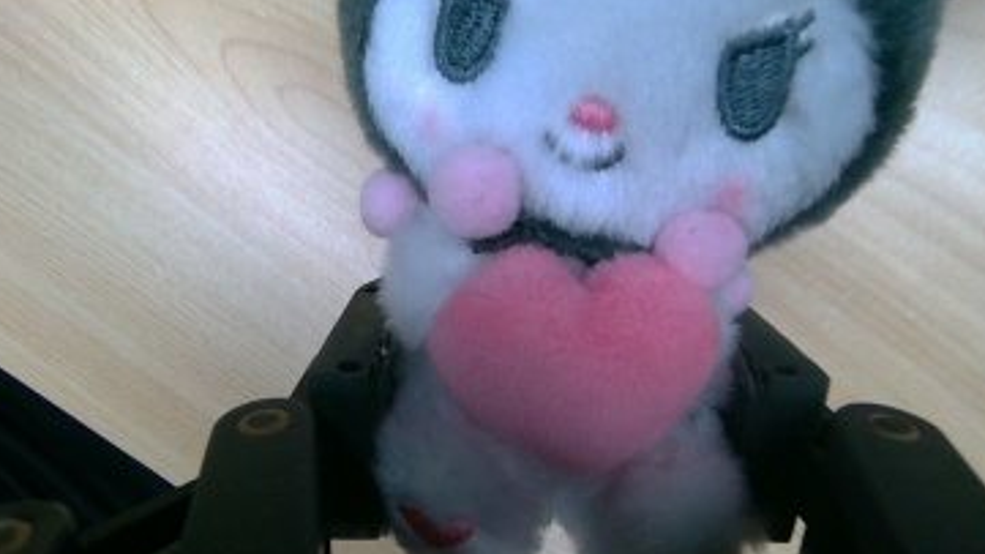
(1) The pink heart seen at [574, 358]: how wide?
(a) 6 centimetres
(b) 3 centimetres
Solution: (b) 3 centimetres
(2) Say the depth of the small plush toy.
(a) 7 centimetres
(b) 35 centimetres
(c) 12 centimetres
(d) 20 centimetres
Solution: (a) 7 centimetres
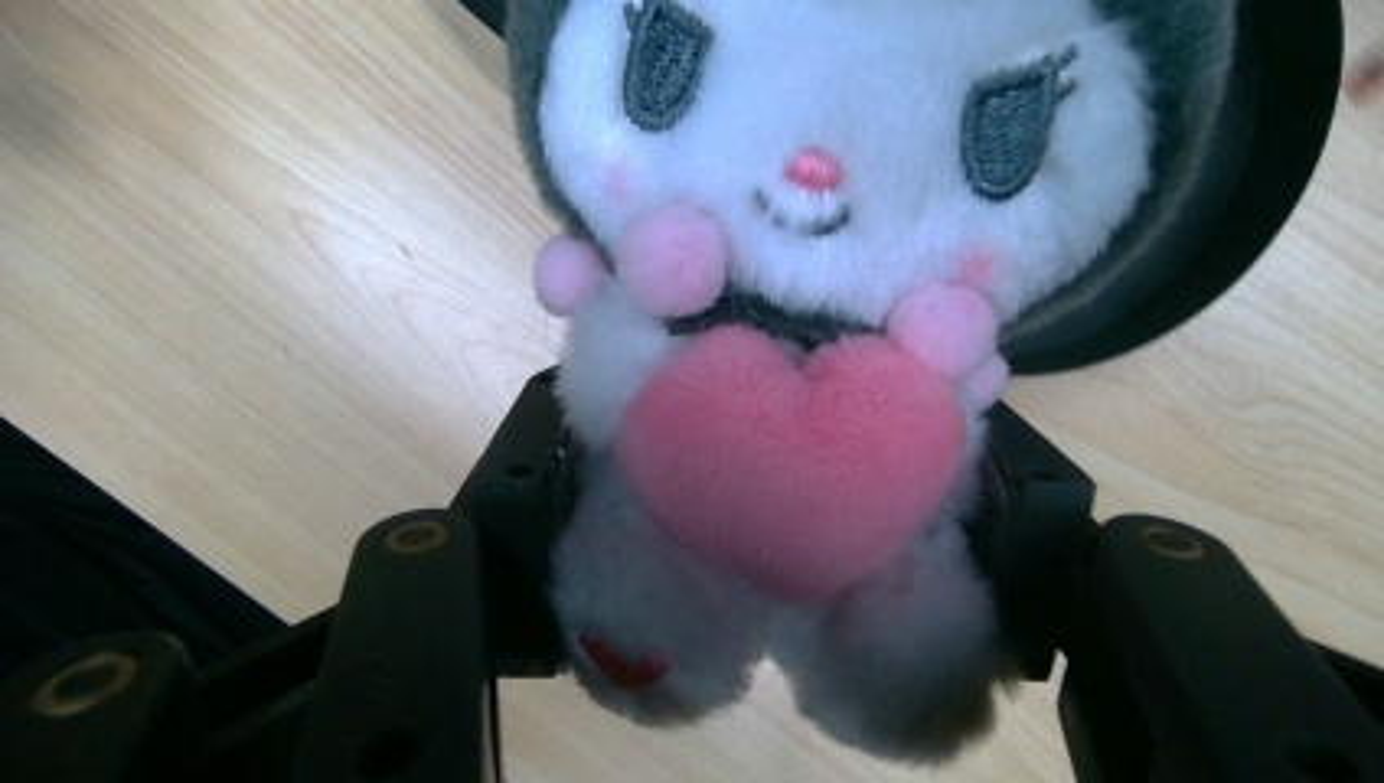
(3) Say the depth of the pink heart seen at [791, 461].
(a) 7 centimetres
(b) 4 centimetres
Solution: (a) 7 centimetres
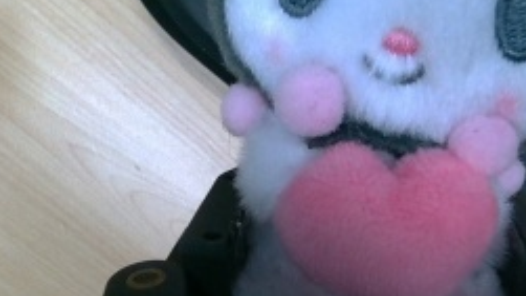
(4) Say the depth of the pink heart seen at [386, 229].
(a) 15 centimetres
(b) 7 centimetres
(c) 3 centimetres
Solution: (b) 7 centimetres
